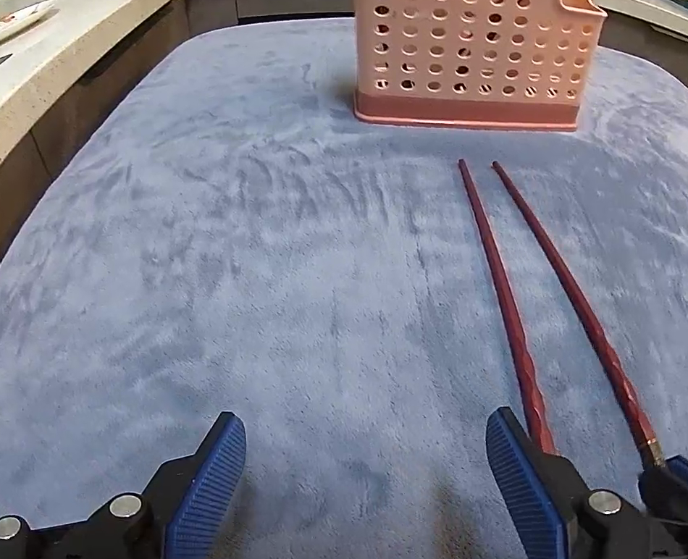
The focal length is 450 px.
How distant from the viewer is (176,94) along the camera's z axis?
377 mm

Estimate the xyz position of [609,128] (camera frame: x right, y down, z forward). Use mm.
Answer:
(230, -135, 324)

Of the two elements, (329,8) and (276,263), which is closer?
(276,263)

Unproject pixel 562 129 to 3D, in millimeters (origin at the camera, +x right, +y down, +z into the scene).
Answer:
(176, -124, 317)

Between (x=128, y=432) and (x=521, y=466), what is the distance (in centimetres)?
15.7

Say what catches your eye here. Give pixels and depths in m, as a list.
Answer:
- bench (231, 276): 0.225 m

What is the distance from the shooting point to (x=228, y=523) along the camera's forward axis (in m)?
0.145

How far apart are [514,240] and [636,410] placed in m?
0.115

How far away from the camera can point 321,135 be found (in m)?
0.309

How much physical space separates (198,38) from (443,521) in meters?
0.584

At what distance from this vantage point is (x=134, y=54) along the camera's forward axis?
19.40 inches

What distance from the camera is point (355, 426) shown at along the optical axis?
0.562 ft

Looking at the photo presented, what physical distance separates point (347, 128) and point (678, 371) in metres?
0.267

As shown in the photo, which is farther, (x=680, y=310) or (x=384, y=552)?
(x=680, y=310)

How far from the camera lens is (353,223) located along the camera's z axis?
24.8 centimetres

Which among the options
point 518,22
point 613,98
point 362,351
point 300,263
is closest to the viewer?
point 362,351

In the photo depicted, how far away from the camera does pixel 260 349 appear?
195mm

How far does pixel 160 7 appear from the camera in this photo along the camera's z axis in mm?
540
